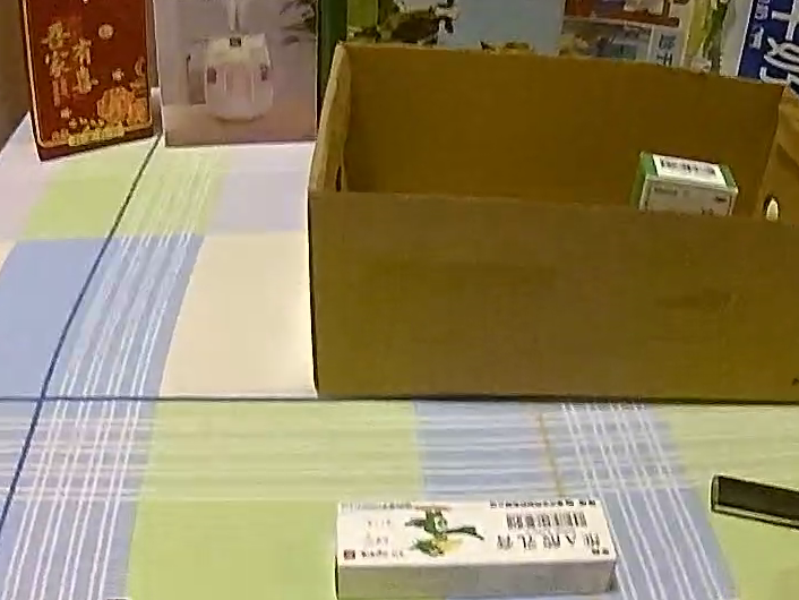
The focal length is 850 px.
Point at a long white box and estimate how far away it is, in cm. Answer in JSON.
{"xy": [477, 550], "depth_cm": 36.5}
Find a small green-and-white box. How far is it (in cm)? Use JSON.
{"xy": [686, 185], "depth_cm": 44.8}
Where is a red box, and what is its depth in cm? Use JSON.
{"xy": [88, 58], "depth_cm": 61.7}
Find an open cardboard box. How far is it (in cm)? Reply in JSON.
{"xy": [595, 298], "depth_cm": 42.8}
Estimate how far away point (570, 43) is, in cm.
70.4
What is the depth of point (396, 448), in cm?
44.9
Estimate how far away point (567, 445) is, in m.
0.456
